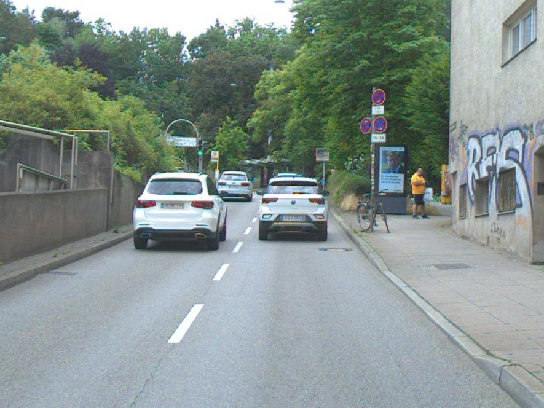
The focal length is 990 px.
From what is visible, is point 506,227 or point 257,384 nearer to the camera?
point 257,384

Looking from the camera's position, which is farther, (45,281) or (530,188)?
(530,188)

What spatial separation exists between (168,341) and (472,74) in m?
15.3

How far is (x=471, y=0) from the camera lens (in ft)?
77.9

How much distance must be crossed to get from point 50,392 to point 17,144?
18734 mm

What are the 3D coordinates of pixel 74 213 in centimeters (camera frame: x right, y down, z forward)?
(-405, 19, 2051)

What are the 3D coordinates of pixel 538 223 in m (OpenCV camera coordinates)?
(4.66, 0.32, 17.19)

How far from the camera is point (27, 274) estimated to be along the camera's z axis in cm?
1485

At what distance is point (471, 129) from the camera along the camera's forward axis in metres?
23.3

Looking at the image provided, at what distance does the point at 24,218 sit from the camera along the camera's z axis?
16.6 m

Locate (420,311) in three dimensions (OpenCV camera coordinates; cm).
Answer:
(178, 123, 1188)

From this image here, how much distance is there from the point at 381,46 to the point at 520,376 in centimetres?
3556

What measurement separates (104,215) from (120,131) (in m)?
7.24

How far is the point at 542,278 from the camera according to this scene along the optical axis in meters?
14.4

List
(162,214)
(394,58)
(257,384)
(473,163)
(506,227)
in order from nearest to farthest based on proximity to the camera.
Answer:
(257,384), (506,227), (162,214), (473,163), (394,58)

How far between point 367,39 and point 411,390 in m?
34.6

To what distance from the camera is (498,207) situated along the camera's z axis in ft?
66.0

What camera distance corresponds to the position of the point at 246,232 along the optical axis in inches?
1104

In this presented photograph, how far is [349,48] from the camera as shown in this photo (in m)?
37.5

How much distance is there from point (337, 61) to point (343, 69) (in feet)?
2.16

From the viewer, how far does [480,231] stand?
21.9m

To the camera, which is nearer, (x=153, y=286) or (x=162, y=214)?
(x=153, y=286)

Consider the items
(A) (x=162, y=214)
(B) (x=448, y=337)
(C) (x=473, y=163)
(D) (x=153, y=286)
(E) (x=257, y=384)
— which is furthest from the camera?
(C) (x=473, y=163)
